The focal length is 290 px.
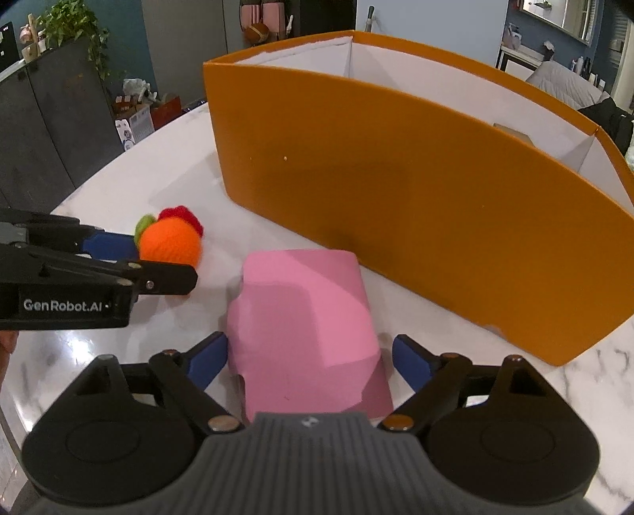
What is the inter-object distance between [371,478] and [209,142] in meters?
0.340

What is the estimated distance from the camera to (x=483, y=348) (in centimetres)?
15.6

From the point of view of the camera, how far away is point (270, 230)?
21.4 cm

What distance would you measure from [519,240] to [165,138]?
0.381 m

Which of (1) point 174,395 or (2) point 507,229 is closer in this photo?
(1) point 174,395

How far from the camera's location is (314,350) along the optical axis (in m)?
0.123

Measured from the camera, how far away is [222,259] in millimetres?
197

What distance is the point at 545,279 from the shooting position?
11.7cm

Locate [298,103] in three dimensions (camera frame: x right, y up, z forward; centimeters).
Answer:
(-1.1, 8.8, 13.4)

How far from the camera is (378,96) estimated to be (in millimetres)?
109

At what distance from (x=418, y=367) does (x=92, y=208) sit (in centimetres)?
31.7

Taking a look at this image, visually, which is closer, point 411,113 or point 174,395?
point 174,395

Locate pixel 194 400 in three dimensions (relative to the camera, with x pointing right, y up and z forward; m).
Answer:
(-0.032, -0.031, 0.065)

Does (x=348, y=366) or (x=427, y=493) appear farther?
(x=348, y=366)

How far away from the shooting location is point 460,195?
0.119 metres

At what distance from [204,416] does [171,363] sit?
3.0cm

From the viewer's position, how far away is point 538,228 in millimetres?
104

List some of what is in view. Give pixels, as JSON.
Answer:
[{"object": "ball", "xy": [170, 242]}, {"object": "pink case", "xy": [305, 329]}]
